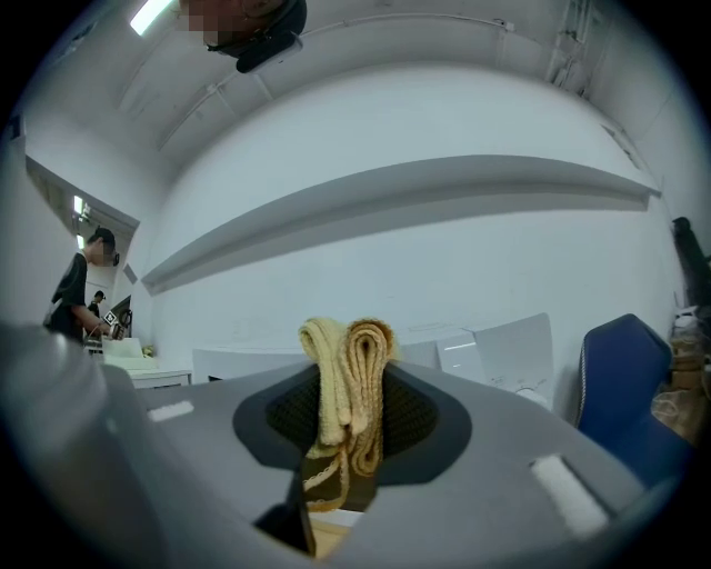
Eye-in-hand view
Of the two, the spot at pixel (200,300) and the cloth at (346,378), the farther is the spot at pixel (200,300).
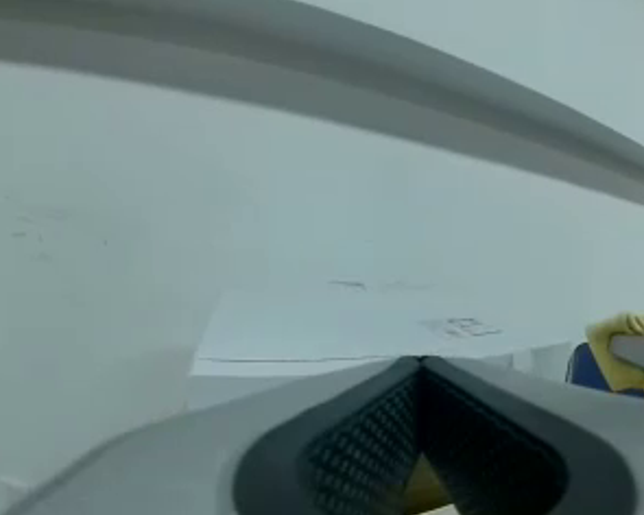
Of the two, the cloth at (605,337) and the microwave at (359,328), the farther is the microwave.
